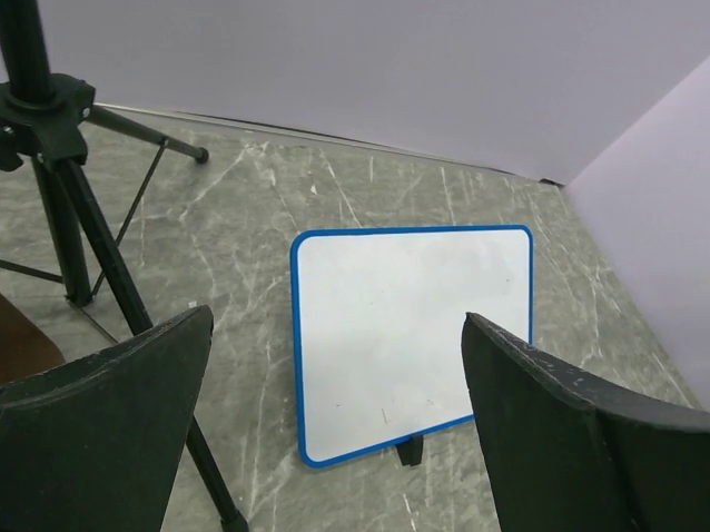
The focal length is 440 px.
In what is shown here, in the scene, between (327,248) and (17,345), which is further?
(327,248)

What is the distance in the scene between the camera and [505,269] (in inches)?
19.27

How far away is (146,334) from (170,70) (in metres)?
0.548

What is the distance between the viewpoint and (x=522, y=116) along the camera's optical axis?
77.7 cm

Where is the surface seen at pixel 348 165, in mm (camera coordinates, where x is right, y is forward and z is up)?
(-10, 685, 158)

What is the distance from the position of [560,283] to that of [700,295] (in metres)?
0.249

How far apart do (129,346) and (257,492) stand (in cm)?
31.9

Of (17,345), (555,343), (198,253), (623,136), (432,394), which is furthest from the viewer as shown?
(623,136)

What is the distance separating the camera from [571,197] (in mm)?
967

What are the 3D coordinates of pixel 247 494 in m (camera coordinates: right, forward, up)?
(-0.091, 0.366, -0.195)

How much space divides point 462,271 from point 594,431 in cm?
39.9

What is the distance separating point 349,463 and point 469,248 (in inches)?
9.73

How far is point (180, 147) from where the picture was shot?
458 mm

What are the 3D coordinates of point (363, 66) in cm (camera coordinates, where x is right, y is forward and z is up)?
(1.2, 62.0, 28.5)

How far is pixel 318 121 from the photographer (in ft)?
2.260

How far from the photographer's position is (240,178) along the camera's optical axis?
57.2 cm

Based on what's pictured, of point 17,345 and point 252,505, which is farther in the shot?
point 252,505

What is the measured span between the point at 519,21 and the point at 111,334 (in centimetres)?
64.9

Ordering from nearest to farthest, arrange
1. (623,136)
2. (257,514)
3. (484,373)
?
(484,373), (257,514), (623,136)

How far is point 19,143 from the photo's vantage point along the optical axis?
0.749 feet

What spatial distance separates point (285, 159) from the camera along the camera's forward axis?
0.630 m

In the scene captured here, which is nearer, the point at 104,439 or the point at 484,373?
the point at 104,439

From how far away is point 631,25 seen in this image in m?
0.660
